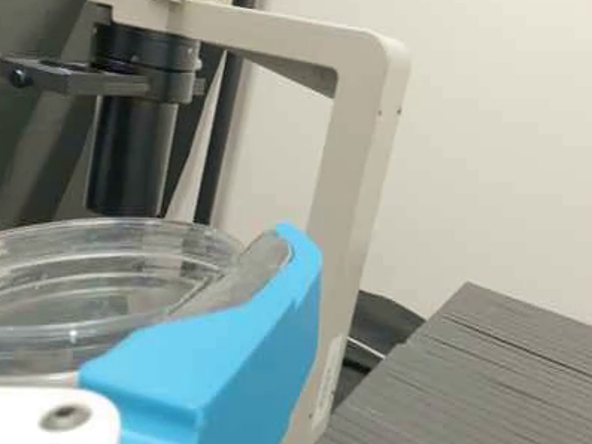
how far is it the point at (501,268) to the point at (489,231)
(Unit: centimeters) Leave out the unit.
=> 5.6
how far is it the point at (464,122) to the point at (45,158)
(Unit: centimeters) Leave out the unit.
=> 60.5
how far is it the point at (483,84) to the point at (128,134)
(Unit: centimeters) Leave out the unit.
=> 70.3
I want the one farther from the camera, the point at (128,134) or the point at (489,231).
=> point at (489,231)
